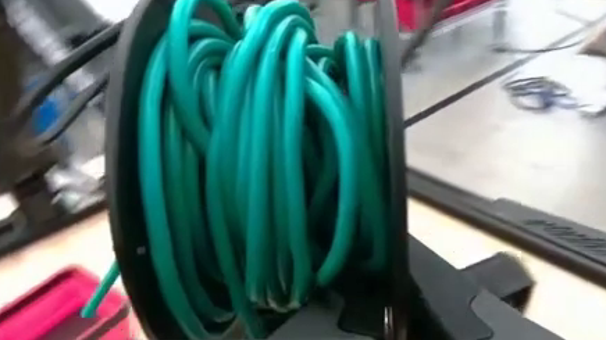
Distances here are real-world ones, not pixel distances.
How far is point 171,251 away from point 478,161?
2.08 metres

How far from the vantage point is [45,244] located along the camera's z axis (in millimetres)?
631

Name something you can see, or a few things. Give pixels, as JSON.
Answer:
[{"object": "black spool", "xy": [395, 154]}]

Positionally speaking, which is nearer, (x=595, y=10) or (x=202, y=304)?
(x=202, y=304)

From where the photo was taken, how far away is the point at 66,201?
26.31 inches

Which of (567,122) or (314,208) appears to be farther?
(567,122)

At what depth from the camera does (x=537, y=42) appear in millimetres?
3119

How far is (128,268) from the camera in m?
0.09

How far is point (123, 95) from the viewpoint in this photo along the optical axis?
8.0cm

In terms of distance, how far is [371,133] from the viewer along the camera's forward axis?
82 mm

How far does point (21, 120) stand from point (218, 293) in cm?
52.8

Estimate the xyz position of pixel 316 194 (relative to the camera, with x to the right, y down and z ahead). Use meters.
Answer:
(0.003, 0.005, 0.083)

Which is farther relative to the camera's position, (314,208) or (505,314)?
(314,208)

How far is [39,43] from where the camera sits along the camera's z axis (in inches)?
12.25

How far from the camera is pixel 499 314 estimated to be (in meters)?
0.06

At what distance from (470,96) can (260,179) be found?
8.984 ft

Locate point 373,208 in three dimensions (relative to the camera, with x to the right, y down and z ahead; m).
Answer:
(0.012, 0.007, 0.078)

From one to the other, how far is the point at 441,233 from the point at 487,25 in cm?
363.0
